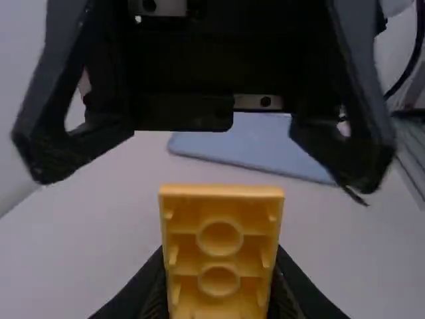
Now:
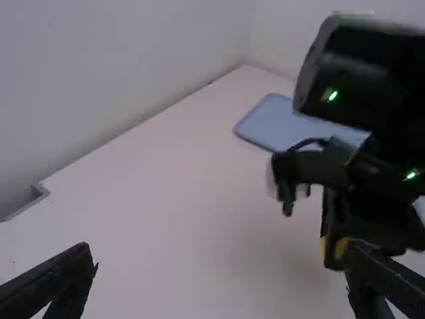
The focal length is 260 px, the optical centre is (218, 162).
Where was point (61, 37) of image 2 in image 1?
out of view
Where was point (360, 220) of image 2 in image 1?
moved
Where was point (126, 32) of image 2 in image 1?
[24, 75]
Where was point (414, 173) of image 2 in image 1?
moved
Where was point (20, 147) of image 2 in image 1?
out of view
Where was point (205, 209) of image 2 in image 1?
[149, 235]
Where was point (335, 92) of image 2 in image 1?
moved
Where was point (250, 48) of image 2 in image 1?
hidden
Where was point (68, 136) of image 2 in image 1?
out of view
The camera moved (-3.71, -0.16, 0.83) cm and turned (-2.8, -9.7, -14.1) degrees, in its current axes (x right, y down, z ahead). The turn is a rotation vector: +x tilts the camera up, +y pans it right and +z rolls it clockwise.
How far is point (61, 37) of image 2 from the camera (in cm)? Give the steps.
In image 1: out of view, so can't triangulate
Depth by eye ≈ 34.3 cm
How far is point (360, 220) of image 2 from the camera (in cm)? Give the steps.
In image 1: it moved, so can't triangulate
Depth by eye ≈ 20.4 cm
